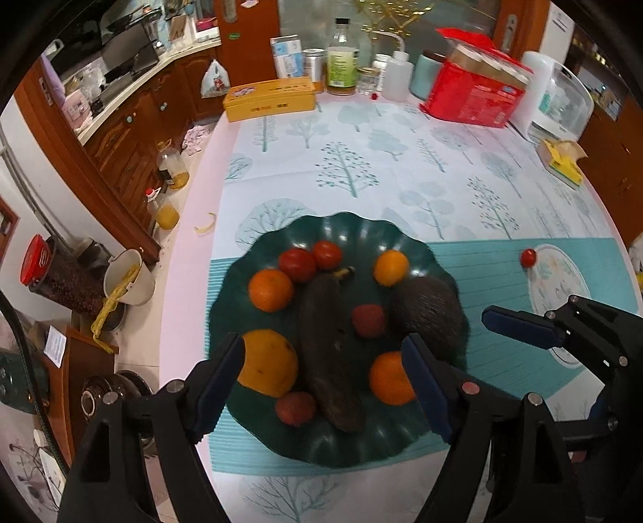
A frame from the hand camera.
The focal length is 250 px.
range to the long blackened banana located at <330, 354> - 18.2 centimetres
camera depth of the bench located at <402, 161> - 34.2 centimetres
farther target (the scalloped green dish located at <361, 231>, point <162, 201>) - Point <162, 201>
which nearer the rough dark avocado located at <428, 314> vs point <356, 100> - The rough dark avocado located at <428, 314>
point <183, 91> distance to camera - 131.7 centimetres
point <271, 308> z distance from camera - 21.1 centimetres
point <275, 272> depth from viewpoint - 21.7 centimetres
